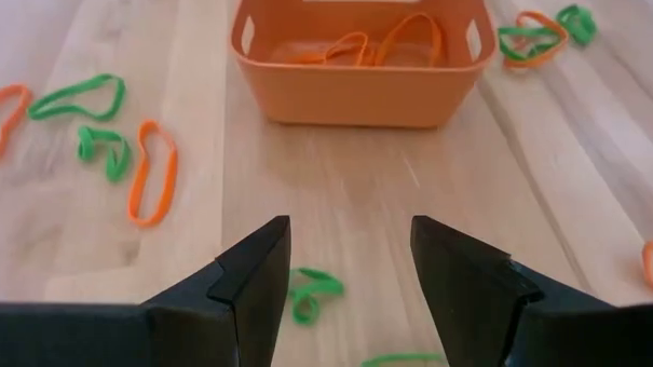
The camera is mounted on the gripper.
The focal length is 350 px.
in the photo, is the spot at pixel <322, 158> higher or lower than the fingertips In the photo, the spot at pixel <322, 158> appears higher than the fingertips.
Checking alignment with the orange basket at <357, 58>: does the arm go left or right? Should be right.
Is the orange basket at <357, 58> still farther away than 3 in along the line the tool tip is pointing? yes
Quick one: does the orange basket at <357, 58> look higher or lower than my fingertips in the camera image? In the camera image, the orange basket at <357, 58> appears higher than the fingertips.
